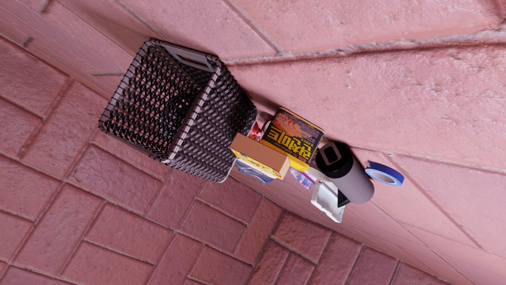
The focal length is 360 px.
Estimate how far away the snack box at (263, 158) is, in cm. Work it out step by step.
Opposite edges: (231, 142), (287, 170)
Actual size across the view ≈ 14.4 cm
Size in pixels = √((287 - 231)² + (170 - 142)²) = 63 px
Depth = focal length × actual size / size in pixels = 360 × 14.4 / 63 = 82.3 cm
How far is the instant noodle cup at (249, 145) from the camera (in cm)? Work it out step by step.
Opposite edges: (232, 143), (263, 155)
Actual size across the view ≈ 10.6 cm
Size in pixels = √((263 - 232)² + (155 - 143)²) = 33 px
Depth = focal length × actual size / size in pixels = 360 × 10.6 / 33 = 115.6 cm
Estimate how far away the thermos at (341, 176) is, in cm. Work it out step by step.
Opposite edges: (324, 145), (366, 202)
Actual size across the view ≈ 18.6 cm
Size in pixels = √((366 - 324)² + (202 - 145)²) = 71 px
Depth = focal length × actual size / size in pixels = 360 × 18.6 / 71 = 94.3 cm
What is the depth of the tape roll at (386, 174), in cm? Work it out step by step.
Opposite edges: (366, 167), (403, 181)
Actual size across the view ≈ 9.8 cm
Size in pixels = √((403 - 366)² + (181 - 167)²) = 40 px
Depth = focal length × actual size / size in pixels = 360 × 9.8 / 40 = 88.2 cm
